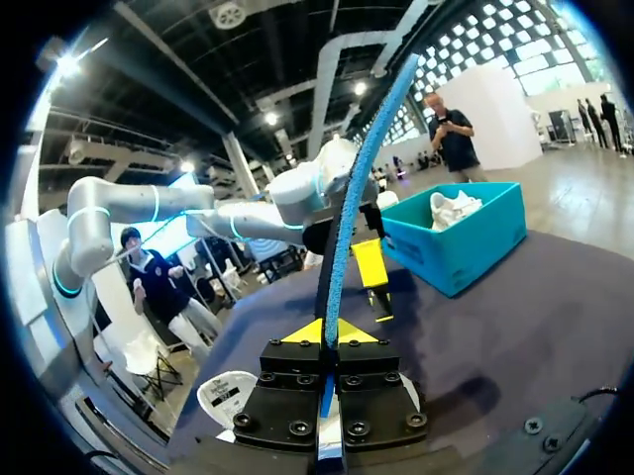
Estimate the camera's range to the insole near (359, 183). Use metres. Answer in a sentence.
I'd say 0.08 metres.
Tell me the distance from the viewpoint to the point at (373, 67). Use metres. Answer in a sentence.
It's 4.74 metres away.
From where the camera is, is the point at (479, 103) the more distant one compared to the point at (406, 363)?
yes
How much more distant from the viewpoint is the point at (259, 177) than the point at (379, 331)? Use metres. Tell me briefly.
Just about 6.50 metres.
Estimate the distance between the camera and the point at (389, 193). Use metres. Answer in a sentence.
The point at (389, 193) sits about 2.06 metres away.
